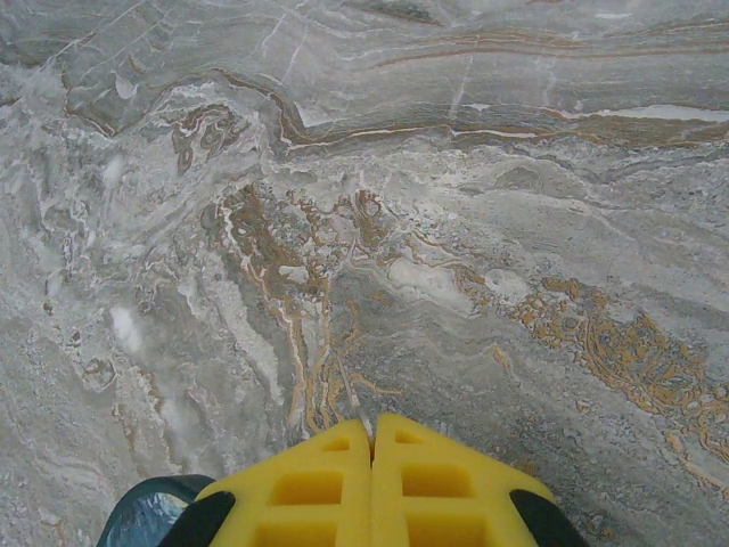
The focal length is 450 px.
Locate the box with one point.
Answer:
(142,516)

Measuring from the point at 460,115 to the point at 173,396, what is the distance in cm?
18.6

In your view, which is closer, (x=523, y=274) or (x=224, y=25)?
(x=523, y=274)

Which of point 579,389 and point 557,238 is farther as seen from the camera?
point 557,238

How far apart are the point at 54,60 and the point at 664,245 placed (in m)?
0.44

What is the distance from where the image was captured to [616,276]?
0.524 ft

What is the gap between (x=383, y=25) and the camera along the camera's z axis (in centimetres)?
24.5

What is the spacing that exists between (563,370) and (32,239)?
1.027 feet

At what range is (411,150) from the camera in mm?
209

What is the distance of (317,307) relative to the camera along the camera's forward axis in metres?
0.20

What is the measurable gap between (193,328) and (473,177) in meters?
0.15

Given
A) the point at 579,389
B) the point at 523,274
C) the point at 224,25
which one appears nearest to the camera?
the point at 579,389

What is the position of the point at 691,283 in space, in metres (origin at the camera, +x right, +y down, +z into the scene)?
(0.112, 0.003, 0.151)

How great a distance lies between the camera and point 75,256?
0.856 ft

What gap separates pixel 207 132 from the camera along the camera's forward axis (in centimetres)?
26.1

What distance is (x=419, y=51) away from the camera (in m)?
0.23

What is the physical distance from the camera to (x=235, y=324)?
0.21m

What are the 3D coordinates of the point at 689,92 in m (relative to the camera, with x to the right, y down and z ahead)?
(0.129, -0.072, 0.175)
